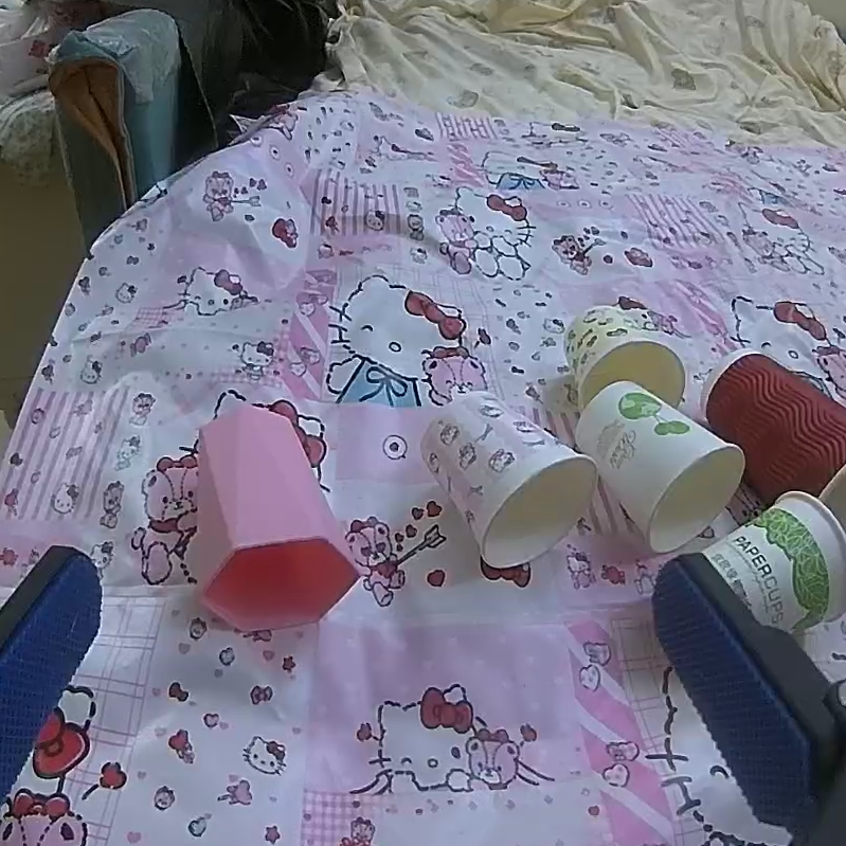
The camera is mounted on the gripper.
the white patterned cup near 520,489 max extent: 9 cm.
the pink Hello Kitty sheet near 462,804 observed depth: 21 cm.
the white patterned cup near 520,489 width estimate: 6 cm.
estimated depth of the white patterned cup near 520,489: 28 cm.
